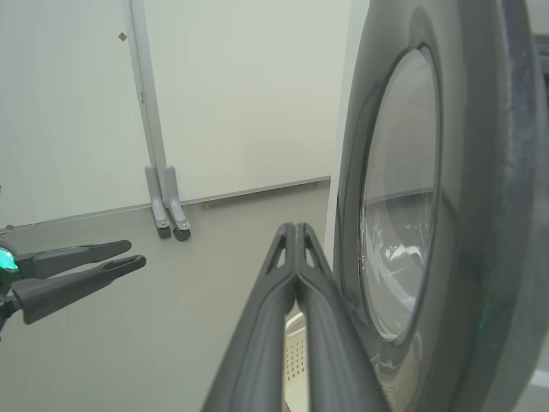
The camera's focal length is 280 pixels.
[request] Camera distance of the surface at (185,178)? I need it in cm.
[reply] 107.5
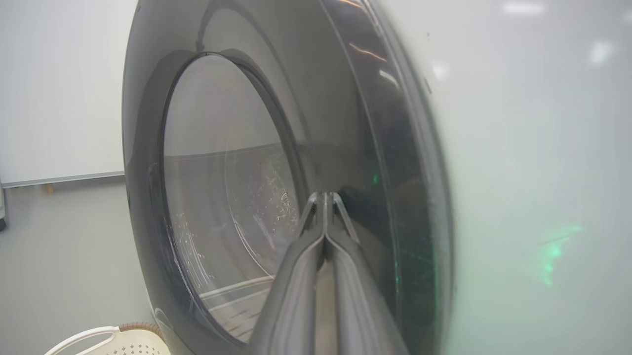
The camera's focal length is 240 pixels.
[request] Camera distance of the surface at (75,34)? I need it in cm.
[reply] 75.8
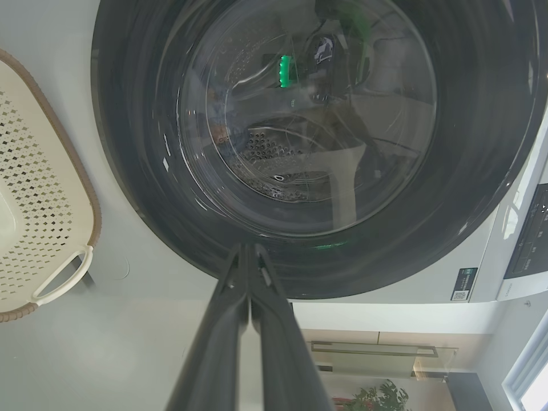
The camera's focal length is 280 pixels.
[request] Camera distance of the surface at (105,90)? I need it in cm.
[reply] 29.3
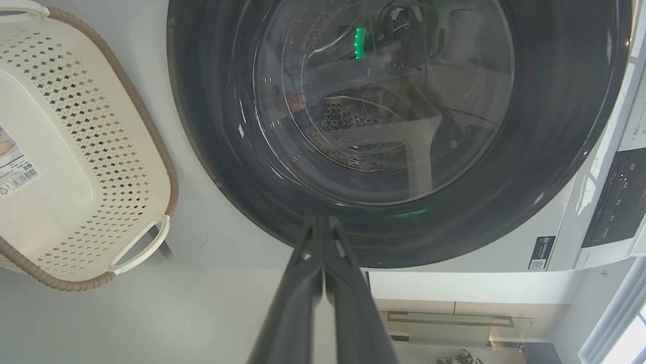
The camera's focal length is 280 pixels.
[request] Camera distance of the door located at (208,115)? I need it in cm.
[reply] 34.1
